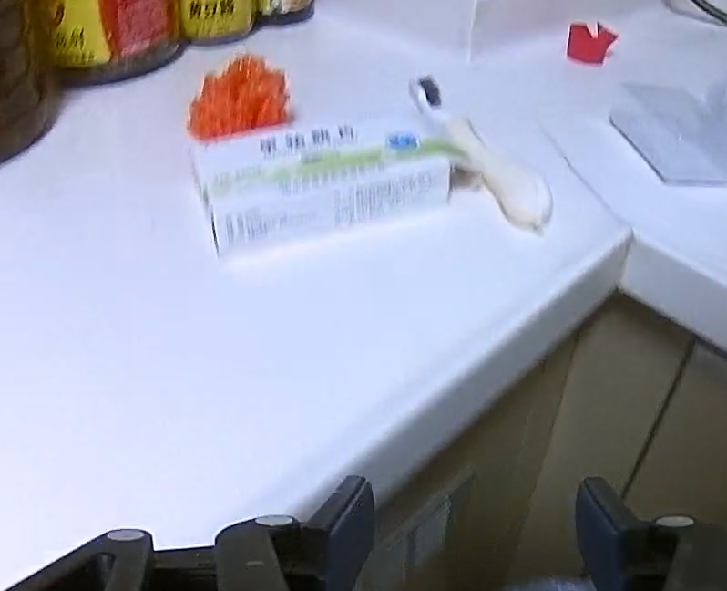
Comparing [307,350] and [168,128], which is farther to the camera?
[168,128]

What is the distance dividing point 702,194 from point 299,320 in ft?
0.822

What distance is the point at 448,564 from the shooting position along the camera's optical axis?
1.489 feet

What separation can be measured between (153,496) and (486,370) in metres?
0.142

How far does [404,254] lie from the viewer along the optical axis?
0.319 m

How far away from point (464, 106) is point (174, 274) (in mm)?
235

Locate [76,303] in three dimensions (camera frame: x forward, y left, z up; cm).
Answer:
(29.9, 13.6, -0.2)

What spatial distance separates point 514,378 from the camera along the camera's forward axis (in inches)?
11.92

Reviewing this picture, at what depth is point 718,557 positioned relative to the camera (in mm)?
80

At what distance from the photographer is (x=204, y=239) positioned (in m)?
0.334

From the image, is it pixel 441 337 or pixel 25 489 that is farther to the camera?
pixel 441 337

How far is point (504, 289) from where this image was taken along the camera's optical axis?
0.299 m

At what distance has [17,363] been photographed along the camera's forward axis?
271mm

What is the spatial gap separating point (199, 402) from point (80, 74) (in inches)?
13.65

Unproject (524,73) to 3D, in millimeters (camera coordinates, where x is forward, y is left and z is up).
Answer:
(494, -119, 172)

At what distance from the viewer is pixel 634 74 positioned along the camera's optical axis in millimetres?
516

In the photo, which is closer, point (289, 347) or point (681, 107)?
point (289, 347)
